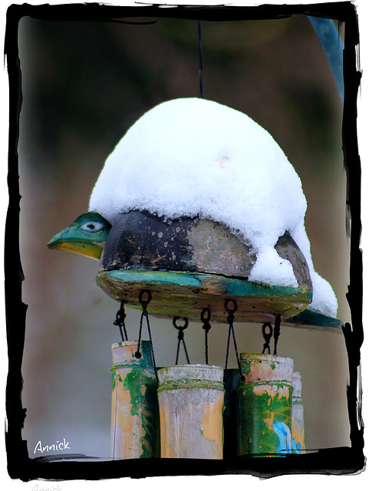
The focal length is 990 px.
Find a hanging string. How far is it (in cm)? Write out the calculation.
Position in the image: (146, 317)
Opposite edges: (143, 290), (158, 380)
Apparent span = √((158 - 143)² + (380 - 290)²) = 91 px
True span ≈ 5.3 cm
Distance = focal length · true span / apparent span = 990 · 5.3 / 91 = 57.7 cm
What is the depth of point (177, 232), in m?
0.557
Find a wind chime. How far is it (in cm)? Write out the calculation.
Position in the image: (205, 295)
Opposite edges: (116, 151), (254, 455)
Apparent span = √((254 - 116)² + (455 - 151)²) = 334 px
True span ≈ 19.3 cm
Distance = focal length · true span / apparent span = 990 · 19.3 / 334 = 57.2 cm
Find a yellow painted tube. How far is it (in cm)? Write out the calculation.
Position in the image: (133, 402)
Opposite edges: (132, 341), (133, 457)
Apparent span = √((133 - 132)² + (457 - 341)²) = 116 px
True span ≈ 6.8 cm
Distance = focal length · true span / apparent span = 990 · 6.8 / 116 = 58.0 cm
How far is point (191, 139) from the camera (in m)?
0.580
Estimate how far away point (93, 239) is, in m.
0.601
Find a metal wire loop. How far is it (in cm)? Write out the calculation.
Position in the image: (267, 336)
Opposite edges: (268, 322), (268, 354)
Apparent span = 354 - 322 = 32 px
True span ≈ 2.0 cm
Distance = focal length · true span / apparent span = 990 · 2.0 / 32 = 61.9 cm
